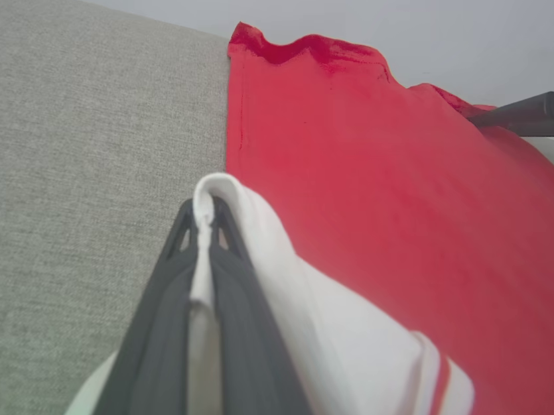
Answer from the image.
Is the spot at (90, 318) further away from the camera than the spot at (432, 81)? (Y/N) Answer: N.
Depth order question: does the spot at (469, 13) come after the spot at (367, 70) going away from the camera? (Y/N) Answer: Y.
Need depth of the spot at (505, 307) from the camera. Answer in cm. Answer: 19.9 centimeters.
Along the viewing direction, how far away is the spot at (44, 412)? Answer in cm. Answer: 8.8 centimeters.
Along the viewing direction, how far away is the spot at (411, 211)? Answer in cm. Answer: 21.7 centimeters.
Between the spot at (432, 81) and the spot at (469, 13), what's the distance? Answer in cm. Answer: 11.4 centimeters.
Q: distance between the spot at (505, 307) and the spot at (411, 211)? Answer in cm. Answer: 6.9 centimeters.
